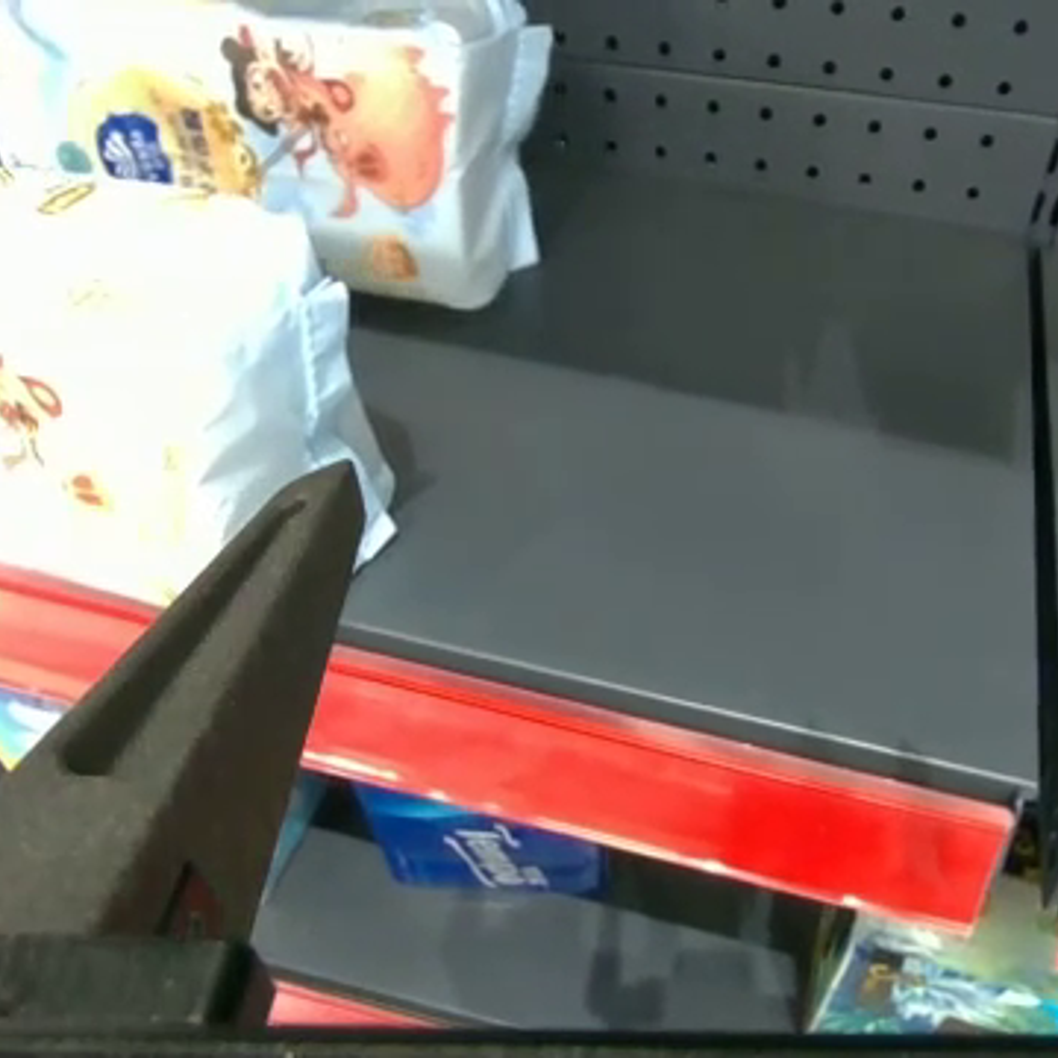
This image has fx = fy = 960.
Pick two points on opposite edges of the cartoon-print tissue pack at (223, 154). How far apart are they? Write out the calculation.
True size: about 20.3 cm
Endpoints: (1, 154), (515, 154)
Size in pixels = 515 - 1 = 514 px
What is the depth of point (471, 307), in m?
0.396
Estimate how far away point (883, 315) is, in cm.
40.5
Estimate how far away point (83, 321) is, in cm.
22.2
